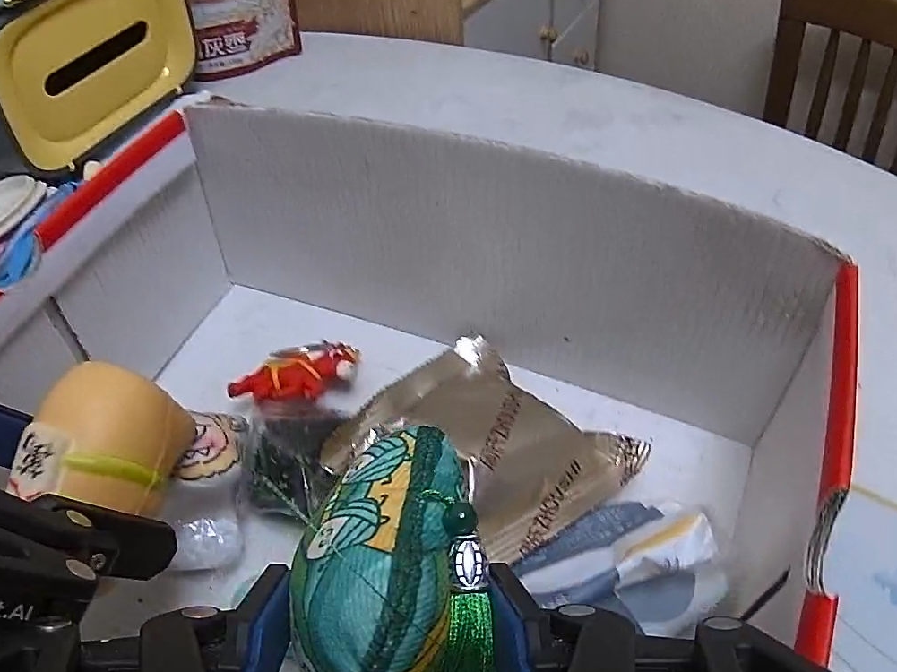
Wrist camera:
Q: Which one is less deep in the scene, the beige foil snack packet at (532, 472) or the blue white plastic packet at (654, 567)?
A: the blue white plastic packet
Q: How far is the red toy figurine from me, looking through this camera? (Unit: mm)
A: 277 mm
